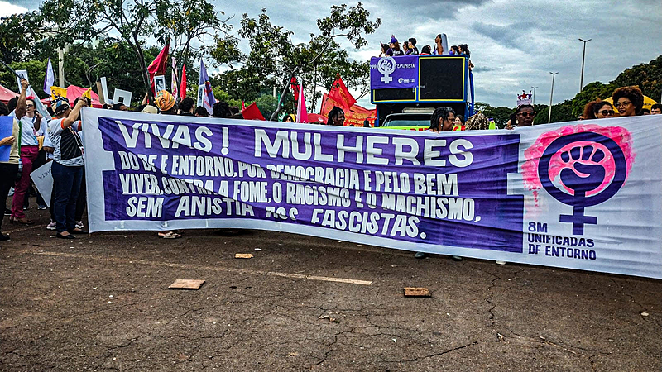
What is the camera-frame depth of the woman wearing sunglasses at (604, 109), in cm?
616.0
